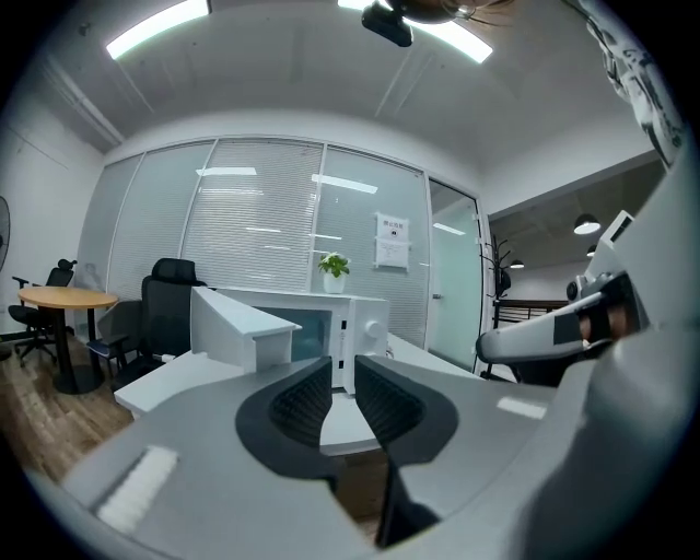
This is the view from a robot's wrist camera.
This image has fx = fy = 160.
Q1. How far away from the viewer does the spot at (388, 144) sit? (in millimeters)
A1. Around 1469 mm.

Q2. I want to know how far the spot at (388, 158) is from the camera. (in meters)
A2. I'd say 1.429 m.

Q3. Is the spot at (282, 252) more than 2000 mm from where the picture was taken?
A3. No.

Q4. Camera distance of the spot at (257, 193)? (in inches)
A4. It's 44.9 in away.

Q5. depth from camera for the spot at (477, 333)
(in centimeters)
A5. About 172.6 cm from the camera.

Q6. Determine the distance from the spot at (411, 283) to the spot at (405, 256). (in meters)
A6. About 0.254 m apart.

